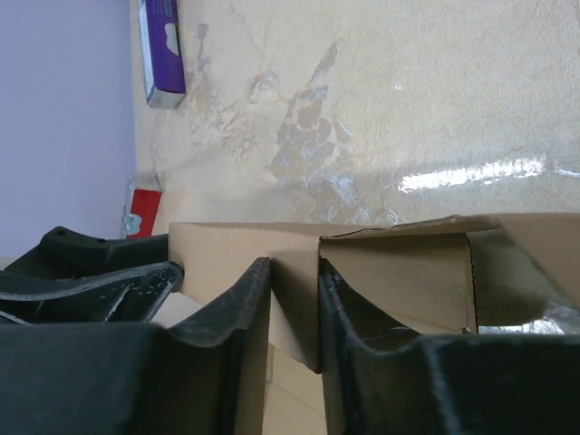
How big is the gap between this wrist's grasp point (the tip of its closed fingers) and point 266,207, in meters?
0.178

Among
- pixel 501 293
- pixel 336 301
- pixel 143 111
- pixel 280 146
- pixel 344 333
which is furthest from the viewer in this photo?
pixel 143 111

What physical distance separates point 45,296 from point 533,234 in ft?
0.885

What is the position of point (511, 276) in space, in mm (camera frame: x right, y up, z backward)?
(97, -24, -160)

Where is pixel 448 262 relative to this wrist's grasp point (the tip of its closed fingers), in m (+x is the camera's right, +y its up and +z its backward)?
(0.067, 0.001, -0.006)

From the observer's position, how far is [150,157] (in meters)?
0.612

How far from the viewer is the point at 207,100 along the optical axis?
1.365 feet

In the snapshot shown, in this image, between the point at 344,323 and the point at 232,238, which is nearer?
the point at 344,323

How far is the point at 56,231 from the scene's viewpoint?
0.284 metres

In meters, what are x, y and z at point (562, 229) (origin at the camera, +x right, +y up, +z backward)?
(0.104, -0.003, -0.139)

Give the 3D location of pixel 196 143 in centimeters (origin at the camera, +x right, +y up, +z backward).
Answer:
(-12.7, 10.0, -44.9)

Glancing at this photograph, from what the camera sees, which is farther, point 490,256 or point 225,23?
point 225,23

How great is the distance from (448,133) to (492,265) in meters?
0.069

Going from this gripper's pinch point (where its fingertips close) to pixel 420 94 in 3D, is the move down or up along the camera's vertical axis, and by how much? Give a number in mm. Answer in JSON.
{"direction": "up", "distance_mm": 88}

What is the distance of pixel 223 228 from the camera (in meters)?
0.182

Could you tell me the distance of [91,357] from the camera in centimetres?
3.2

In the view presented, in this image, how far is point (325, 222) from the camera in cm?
25.9

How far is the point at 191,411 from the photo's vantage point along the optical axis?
50mm

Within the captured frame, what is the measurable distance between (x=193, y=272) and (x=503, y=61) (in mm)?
197

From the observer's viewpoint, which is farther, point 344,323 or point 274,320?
point 274,320

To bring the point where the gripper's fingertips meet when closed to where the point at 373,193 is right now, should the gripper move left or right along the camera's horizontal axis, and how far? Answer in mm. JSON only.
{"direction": "right", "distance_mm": 49}

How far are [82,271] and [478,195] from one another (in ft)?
0.947

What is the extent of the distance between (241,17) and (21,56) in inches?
20.42

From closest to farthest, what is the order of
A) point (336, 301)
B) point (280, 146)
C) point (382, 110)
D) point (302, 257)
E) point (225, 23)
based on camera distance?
point (336, 301) → point (302, 257) → point (382, 110) → point (280, 146) → point (225, 23)

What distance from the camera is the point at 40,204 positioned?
0.623 metres

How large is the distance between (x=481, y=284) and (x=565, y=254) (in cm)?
4.0

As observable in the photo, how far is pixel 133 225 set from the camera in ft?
1.944
